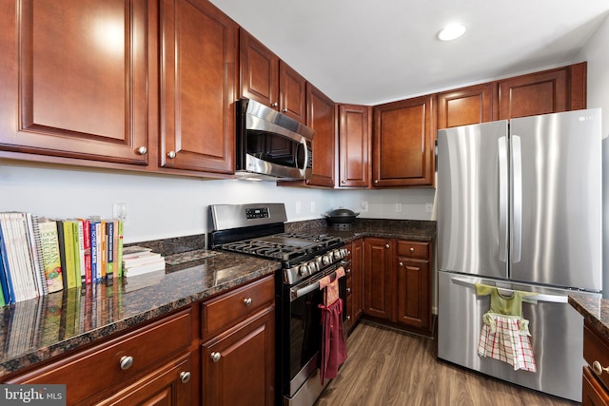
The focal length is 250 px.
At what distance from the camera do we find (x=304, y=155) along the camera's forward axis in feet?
6.62

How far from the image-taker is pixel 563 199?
62.7 inches

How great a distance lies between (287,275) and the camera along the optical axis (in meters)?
1.34

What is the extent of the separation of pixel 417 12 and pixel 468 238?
154 centimetres

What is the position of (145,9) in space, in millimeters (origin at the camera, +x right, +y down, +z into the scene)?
(-692, -838, 1096)

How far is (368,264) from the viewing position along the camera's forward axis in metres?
2.58

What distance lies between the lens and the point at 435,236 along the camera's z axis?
8.34 feet

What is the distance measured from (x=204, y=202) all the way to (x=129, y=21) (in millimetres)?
1005

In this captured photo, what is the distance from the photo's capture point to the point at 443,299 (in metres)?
1.98

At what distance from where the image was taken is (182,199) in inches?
62.0

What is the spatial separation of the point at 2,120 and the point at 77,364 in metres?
0.74

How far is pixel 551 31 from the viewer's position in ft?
5.48

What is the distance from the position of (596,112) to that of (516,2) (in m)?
0.81

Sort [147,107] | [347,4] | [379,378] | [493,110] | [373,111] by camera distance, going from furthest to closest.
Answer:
[373,111] → [493,110] → [379,378] → [347,4] → [147,107]

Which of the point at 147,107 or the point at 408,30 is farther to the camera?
the point at 408,30

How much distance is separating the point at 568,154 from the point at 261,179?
80.9 inches

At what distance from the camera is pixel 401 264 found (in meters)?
2.41

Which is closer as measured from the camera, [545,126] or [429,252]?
[545,126]

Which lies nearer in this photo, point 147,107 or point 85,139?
point 85,139

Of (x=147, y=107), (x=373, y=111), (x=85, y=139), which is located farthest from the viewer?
(x=373, y=111)

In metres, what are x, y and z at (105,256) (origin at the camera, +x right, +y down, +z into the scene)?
(-0.84, 0.22, 1.06)

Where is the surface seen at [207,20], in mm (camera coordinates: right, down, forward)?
(-521, -986, 1363)

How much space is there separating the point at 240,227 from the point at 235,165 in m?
0.53
